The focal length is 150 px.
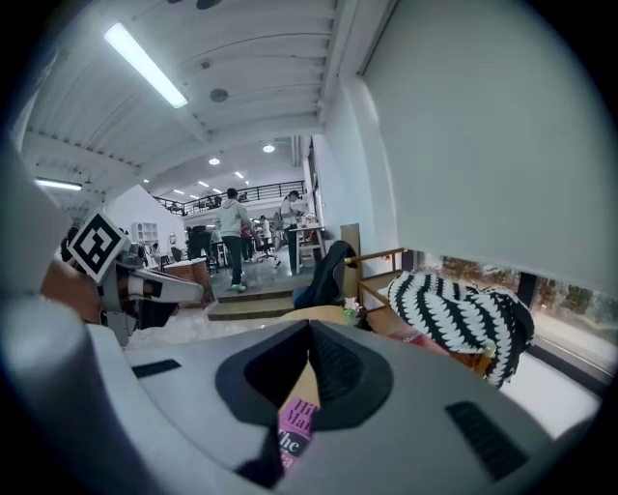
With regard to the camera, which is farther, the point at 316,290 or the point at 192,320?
the point at 192,320

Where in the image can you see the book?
(295, 427)

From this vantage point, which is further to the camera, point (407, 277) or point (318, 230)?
point (318, 230)

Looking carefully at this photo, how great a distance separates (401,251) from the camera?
794mm

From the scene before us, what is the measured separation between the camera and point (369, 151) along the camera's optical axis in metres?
1.005

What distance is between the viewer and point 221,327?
1443 mm

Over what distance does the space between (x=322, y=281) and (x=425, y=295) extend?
75.9 cm

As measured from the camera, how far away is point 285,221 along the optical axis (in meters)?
2.698

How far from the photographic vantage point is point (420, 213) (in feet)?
2.647

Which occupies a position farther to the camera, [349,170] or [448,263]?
[349,170]

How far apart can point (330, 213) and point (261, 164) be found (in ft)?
8.440

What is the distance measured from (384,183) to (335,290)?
0.929m

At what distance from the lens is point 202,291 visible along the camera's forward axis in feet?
0.544

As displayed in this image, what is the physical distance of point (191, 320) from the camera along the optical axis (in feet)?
5.066

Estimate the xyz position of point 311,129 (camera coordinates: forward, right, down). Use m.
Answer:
(1.934, -0.032, -1.926)

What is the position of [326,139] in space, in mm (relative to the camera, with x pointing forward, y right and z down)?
(1924, 207, -1693)

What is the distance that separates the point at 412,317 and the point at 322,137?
2815mm

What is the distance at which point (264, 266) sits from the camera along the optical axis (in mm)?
3272
